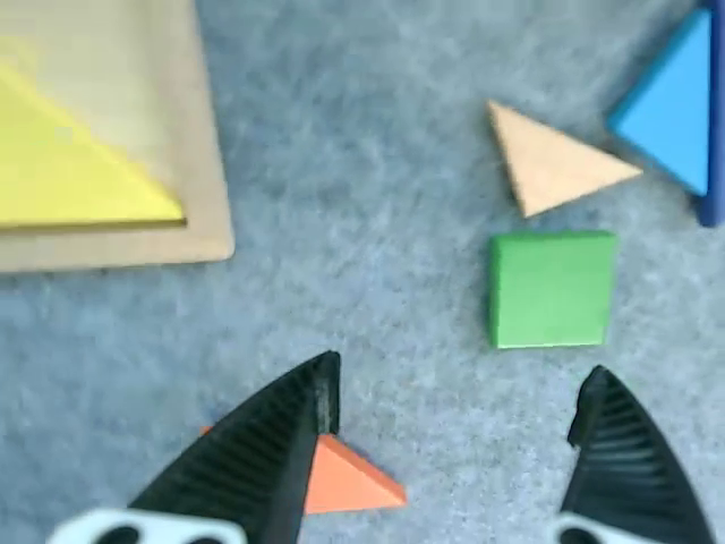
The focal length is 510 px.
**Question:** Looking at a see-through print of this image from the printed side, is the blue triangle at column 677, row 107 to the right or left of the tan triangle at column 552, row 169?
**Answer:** right

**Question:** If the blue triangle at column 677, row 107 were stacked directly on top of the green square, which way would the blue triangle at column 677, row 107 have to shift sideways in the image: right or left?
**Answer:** left

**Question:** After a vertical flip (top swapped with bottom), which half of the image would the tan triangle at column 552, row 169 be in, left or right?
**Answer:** right

